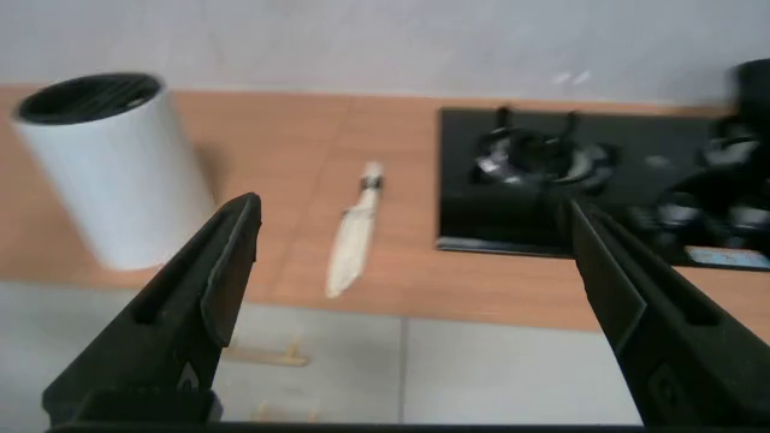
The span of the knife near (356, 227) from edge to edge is 4.9 cm.
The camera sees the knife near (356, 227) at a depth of 56.2 cm.
